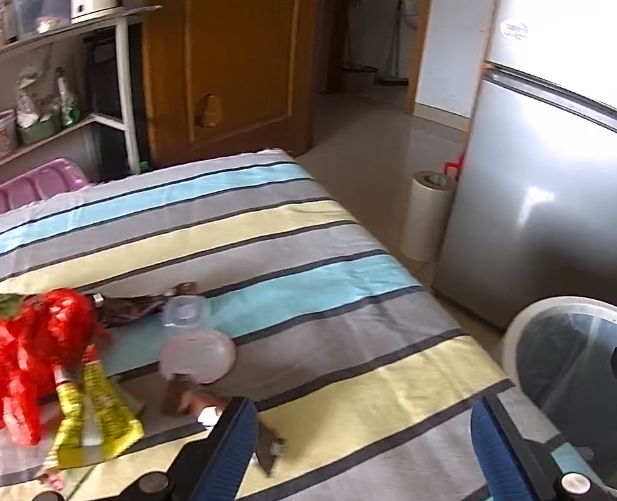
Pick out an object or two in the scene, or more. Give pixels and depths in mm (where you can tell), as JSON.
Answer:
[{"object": "wooden door", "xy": [232, 1], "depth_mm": 1169}, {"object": "silver fridge", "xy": [616, 79], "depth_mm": 517}, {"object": "striped tablecloth", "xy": [342, 307], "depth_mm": 277}, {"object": "paper roll", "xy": [427, 216], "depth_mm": 1089}, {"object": "red plastic bag", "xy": [23, 365], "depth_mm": 179}, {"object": "clear plastic cup", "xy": [192, 336]}]

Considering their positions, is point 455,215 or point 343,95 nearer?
point 455,215

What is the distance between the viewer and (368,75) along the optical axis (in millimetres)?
3160

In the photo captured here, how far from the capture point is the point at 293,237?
349mm

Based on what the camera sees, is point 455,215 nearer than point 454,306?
Yes

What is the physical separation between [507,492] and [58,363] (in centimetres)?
21.4

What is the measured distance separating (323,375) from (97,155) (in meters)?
1.373

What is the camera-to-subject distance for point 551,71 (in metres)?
0.604

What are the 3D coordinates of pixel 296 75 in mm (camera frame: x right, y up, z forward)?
(-68, 740, 1578)

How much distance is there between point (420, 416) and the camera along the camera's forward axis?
20.4cm

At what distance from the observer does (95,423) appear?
166 millimetres

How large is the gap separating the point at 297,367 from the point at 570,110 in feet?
2.298

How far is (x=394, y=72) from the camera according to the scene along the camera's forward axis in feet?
11.470

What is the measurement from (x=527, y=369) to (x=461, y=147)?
1999mm

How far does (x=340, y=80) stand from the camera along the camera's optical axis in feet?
9.821

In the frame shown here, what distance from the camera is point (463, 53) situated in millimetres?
2150

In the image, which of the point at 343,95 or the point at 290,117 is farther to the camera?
the point at 343,95

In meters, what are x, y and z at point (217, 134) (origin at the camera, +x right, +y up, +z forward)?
(-0.341, 0.429, 1.407)
